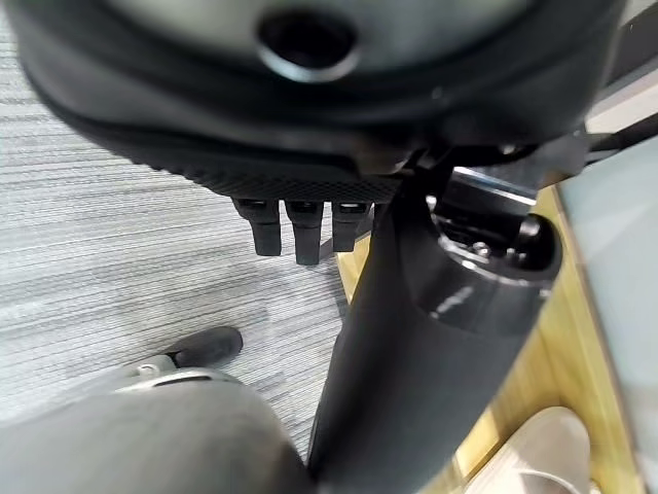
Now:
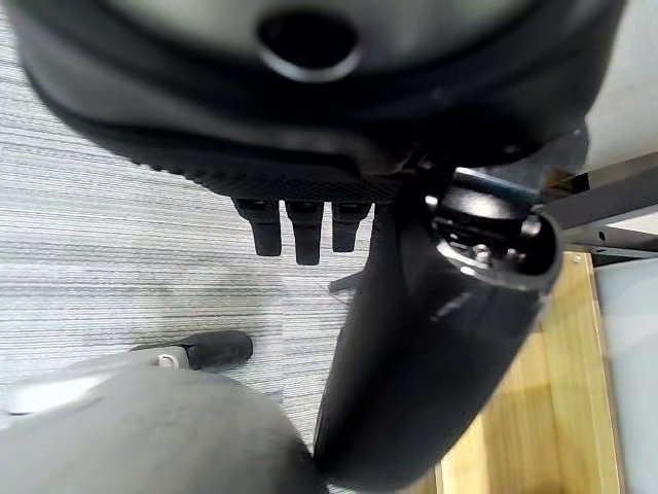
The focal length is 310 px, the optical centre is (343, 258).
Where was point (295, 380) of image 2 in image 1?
[294, 359]
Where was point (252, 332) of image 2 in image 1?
[239, 324]
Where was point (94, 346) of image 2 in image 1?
[81, 376]
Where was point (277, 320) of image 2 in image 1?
[261, 306]
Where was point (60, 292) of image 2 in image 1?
[30, 332]
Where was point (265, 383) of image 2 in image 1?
[265, 369]
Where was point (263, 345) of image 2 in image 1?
[253, 333]
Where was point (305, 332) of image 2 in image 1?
[293, 311]
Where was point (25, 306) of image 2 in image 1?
out of view
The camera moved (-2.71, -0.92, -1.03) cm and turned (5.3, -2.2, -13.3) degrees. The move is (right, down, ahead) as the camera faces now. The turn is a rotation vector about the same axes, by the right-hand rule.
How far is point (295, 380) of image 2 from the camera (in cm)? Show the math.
Match in image 1: (294, 359)
Lens distortion: small
Without the rotation = (294, 359) rotated by (-5.3, 2.2, 13.3) degrees = (279, 378)
Disparity in x = 279 - 295 = -16 px
Pixels from centre = 279 - 343 = -64 px
Depth = (focal length * move right - pixels from centre * move ahead) / disparity = (310 * (-2.71) - (-64) * (-1.03)) / (-16) = (-840.1 - 65.92) / (-16) = -906.02 / (-16) = 56.6 cm
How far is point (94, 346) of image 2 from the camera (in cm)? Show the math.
Match in image 1: (81, 376)
Lens distortion: small
Without the rotation = (81, 376) rotated by (-5.3, 2.2, 13.3) degrees = (70, 342)
Disparity in x = 70 - 94 = -24 px
Pixels from centre = 70 - 343 = -273 px
Depth = (focal length * move right - pixels from centre * move ahead) / disparity = (310 * (-2.71) - (-273) * (-1.03)) / (-24) = (-840.1 - 281.19) / (-24) = -1121.29 / (-24) = 46.7 cm
